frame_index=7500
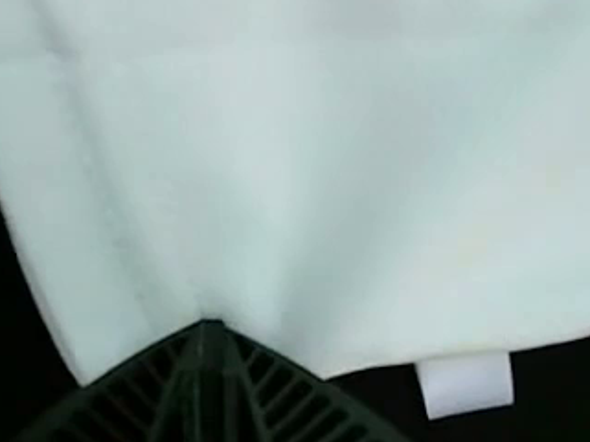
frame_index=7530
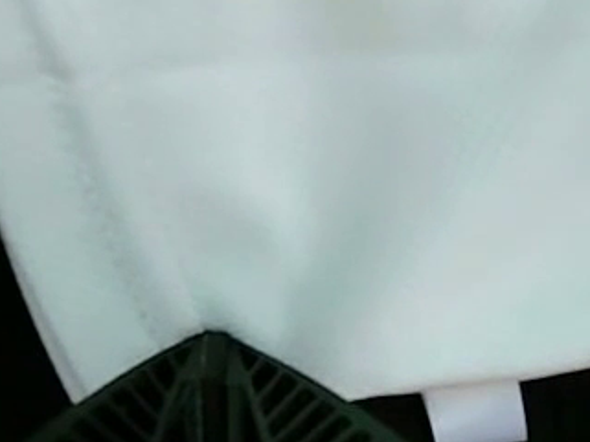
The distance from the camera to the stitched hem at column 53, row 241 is 147 millimetres.
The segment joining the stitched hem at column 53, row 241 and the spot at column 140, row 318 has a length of 20 millimetres.
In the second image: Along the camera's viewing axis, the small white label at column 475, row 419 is 162 millimetres out.
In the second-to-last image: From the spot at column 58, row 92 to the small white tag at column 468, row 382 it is 93 millimetres.
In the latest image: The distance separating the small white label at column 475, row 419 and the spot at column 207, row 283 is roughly 59 millimetres.
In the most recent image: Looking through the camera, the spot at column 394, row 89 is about 149 millimetres away.
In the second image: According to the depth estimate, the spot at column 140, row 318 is 149 millimetres from the camera.
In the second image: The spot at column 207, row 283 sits 149 millimetres from the camera.
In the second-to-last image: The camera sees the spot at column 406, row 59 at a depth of 150 millimetres.
